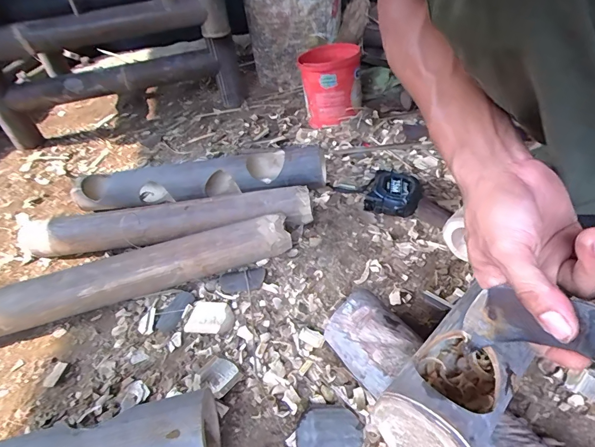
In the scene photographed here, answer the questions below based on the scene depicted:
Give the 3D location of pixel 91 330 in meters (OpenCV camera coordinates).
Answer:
(-0.270, 0.140, 0.476)

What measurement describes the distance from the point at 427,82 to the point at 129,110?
1.050 m

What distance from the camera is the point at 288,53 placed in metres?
1.011

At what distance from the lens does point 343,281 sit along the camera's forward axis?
0.492 metres

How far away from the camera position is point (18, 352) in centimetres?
45.9

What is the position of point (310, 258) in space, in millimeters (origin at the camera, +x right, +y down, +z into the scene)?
(19, 51, 532)

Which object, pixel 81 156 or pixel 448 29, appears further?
pixel 81 156

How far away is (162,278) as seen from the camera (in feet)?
1.570

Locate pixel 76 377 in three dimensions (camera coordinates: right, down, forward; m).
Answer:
(-0.258, 0.180, 0.425)

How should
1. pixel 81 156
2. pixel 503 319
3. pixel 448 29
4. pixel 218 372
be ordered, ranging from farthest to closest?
pixel 81 156, pixel 218 372, pixel 503 319, pixel 448 29

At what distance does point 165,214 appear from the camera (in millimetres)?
563

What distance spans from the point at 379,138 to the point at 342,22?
46.8 centimetres

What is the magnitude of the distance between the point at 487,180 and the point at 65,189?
84.1cm

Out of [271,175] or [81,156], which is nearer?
[271,175]

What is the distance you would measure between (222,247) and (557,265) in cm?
36.6

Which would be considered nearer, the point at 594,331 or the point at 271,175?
the point at 594,331

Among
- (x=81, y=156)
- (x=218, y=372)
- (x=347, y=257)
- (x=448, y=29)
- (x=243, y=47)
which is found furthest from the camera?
(x=243, y=47)

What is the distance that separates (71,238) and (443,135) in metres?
0.563

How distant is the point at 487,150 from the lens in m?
0.265

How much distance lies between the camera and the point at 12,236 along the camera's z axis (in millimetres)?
654

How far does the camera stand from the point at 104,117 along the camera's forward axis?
109.3 cm

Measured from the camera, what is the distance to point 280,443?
1.122ft

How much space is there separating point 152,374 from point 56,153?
74.2cm
